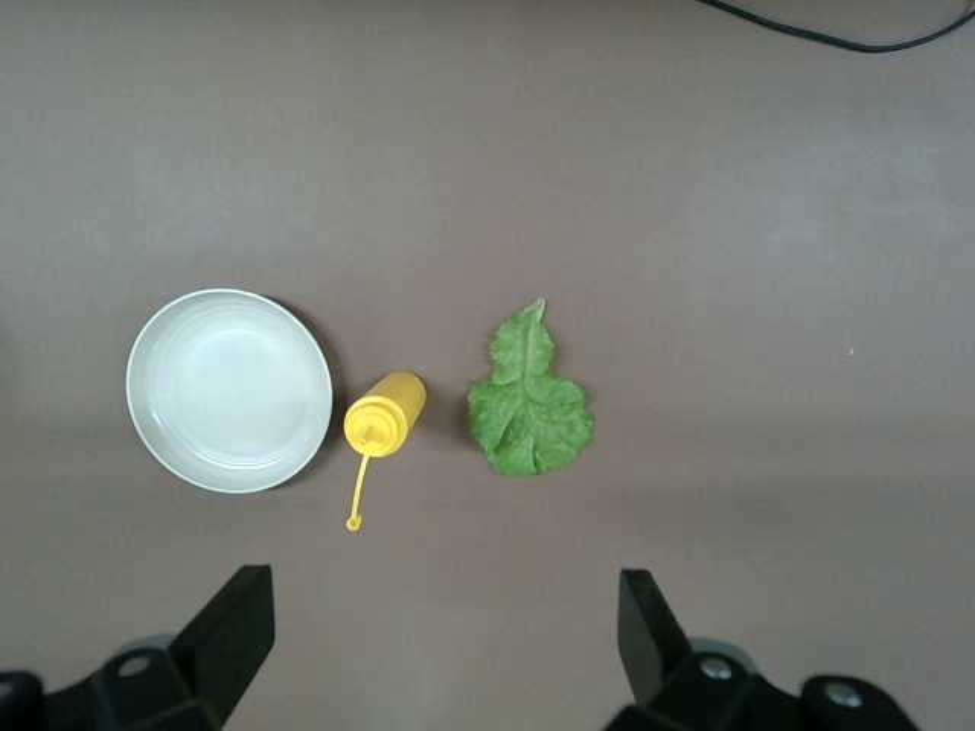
Where is the white plate at (229,381) relative to the yellow squeeze bottle in the image, left or right?
A: left B: right

A

From the camera's view, compared with the leaf, is the white plate at (229,381) right or left?
A: right B: left

B

Does the white plate at (229,381) have a width larger than 10cm?
A: No B: Yes

B

